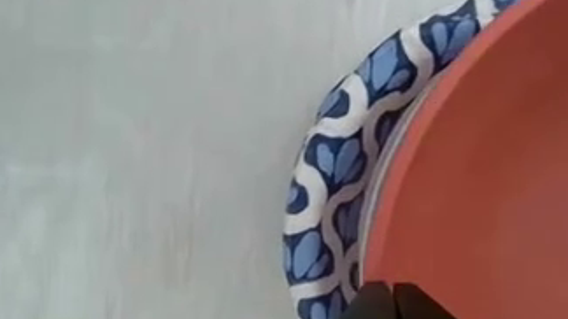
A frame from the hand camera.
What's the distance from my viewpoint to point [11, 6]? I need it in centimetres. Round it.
28 cm
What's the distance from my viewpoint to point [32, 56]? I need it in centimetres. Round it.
28 cm
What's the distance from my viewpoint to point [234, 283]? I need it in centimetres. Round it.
25 cm
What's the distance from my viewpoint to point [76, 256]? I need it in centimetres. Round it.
27 cm
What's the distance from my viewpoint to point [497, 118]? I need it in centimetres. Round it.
14 cm
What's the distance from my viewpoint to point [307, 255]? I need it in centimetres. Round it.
19 cm
